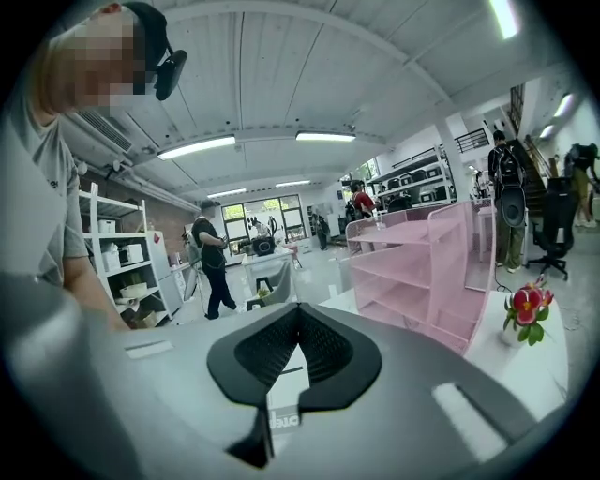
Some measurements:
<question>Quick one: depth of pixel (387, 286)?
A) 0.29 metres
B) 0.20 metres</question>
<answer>A</answer>
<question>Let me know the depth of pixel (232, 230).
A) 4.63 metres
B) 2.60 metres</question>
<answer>A</answer>
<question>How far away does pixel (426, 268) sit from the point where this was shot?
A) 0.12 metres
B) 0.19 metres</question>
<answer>B</answer>
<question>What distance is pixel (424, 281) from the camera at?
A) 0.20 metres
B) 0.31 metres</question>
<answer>A</answer>
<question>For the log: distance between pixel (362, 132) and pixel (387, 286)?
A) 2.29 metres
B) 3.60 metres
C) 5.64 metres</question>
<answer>B</answer>
